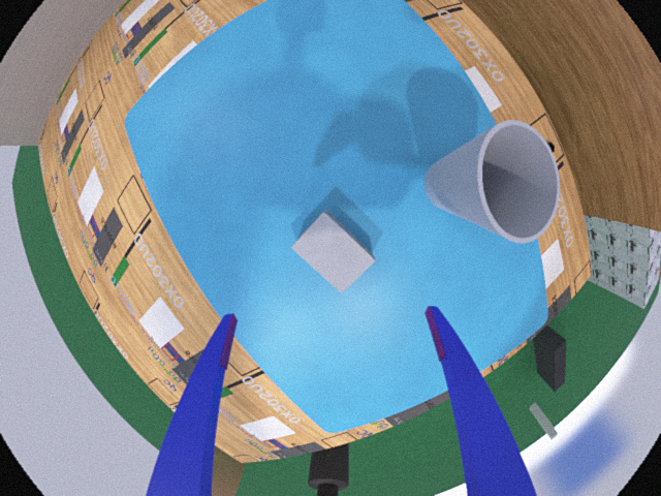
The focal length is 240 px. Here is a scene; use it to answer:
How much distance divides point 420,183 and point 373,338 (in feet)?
0.565

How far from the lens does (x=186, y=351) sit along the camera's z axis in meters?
0.272

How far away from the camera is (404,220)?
218 mm

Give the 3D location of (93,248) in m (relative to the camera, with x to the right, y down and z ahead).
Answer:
(-0.392, 0.001, 0.248)

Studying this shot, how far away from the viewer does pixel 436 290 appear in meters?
0.232

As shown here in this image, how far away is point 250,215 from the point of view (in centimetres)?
22.4

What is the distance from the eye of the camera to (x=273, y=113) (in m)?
0.201

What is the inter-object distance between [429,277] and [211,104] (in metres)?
0.298

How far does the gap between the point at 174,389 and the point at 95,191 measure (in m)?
0.354

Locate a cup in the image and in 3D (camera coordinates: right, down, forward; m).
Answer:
(506,182), at (0.139, -0.052, 0.145)

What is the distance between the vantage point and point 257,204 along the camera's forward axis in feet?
0.726

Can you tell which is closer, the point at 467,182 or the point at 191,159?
the point at 467,182

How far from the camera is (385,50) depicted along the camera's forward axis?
0.586 ft

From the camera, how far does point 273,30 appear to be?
0.177 meters

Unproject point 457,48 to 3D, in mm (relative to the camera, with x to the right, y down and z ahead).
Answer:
(143, -226, 170)

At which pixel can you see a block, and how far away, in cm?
(334, 251), 20.0 cm

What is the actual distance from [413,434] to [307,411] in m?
2.021

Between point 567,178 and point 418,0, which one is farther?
point 567,178
